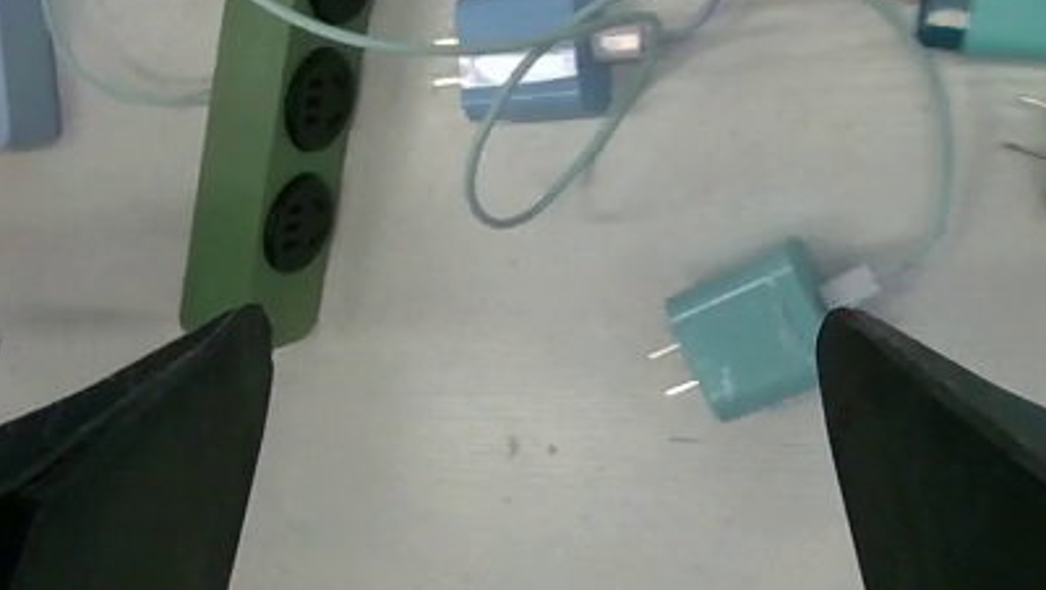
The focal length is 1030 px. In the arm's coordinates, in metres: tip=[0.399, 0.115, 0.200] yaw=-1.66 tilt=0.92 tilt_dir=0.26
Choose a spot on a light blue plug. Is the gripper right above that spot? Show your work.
Light blue plug: pixel (749, 322)
Where the gripper would land: (777, 254)
Offset right in the picture: about -0.008 m
Offset up in the picture: about -0.020 m
Picture right, in the arm's axes = (cos(yaw), sin(yaw)) = (cos(-1.66), sin(-1.66)) = (-0.089, -0.996)
Picture up, in the arm's axes = (-sin(yaw), cos(yaw)) = (0.996, -0.089)
Move = offset right * picture right + offset up * picture up = -0.008 * (-0.089, -0.996) + (-0.020) * (0.996, -0.089) = (-0.019, 0.010) m
Target = tip + move = (0.399, 0.115) + (-0.019, 0.010) = (0.380, 0.125) m
Distance to move = sqrt((-0.019)^2 + 0.010^2) = 0.021 m
Lined up (within 0.02 m)? 0.021 >= 0.02, so no
